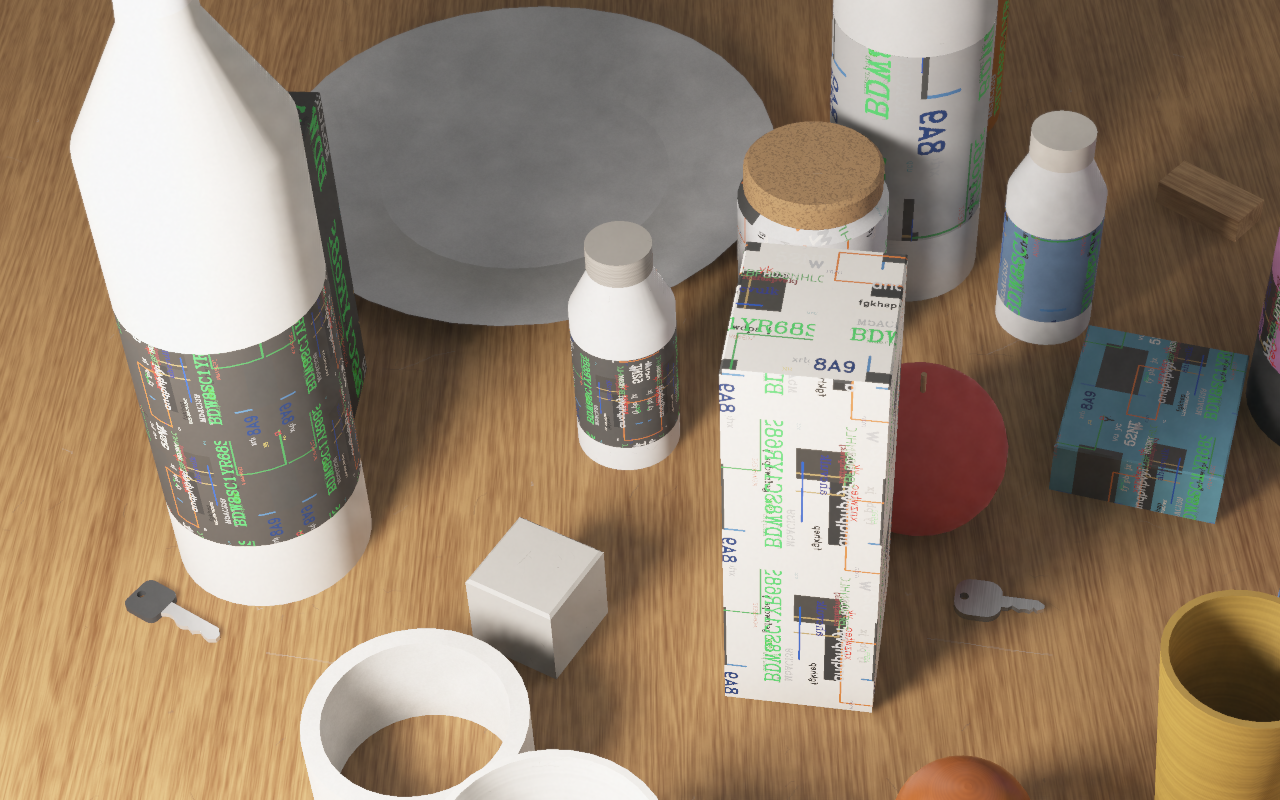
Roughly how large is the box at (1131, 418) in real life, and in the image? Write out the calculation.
Actual size: about 7.5 cm
Edges: (1066, 405), (1231, 439)
Size in pixels = sqrt((1231 - 1066)^2 + (439 - 405)^2) = 168 px
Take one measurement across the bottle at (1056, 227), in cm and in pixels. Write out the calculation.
Actual size: about 4.5 cm
Edges: (1004, 222), (1101, 233)
Size in pixels = sqrt((1101 - 1004)^2 + (233 - 222)^2) = 98 px
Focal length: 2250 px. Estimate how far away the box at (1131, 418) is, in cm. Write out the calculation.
Depth = focal length * actual size / size in pixels = 2250 * 7.5 / 168 = 100.4 cm
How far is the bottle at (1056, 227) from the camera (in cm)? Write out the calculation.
Depth = focal length * actual size / size in pixels = 2250 * 4.5 / 98 = 103.3 cm
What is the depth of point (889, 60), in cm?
102.8
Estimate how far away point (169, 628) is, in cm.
99.6
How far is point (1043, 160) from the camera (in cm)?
103.8
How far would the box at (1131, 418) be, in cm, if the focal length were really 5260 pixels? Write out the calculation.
Depth = focal length * actual size / size in pixels = 5260 * 7.5 / 168 = 234.8 cm
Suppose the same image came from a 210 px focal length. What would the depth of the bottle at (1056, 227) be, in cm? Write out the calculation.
Depth = focal length * actual size / size in pixels = 210 * 4.5 / 98 = 9.6 cm
